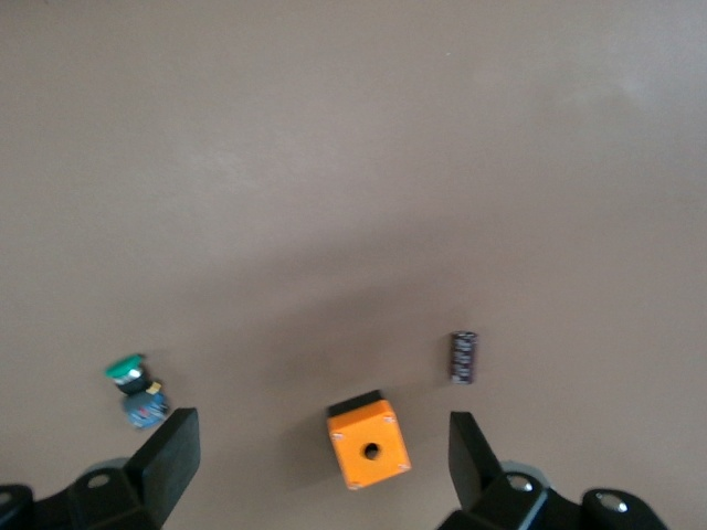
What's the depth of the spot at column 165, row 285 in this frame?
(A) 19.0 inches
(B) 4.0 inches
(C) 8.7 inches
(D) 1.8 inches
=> A
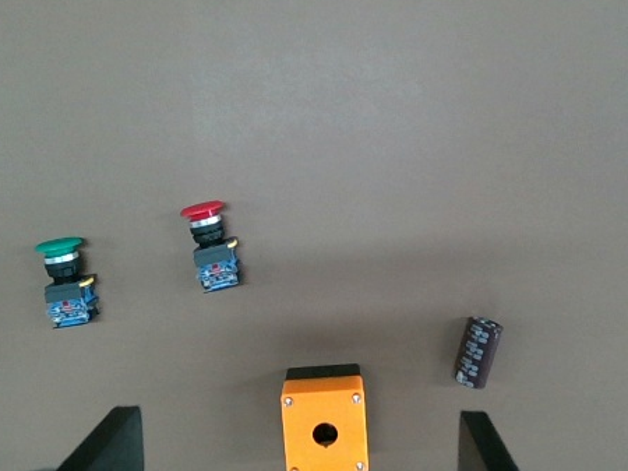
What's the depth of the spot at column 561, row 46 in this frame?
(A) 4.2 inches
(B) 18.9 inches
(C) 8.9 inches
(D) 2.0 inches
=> B
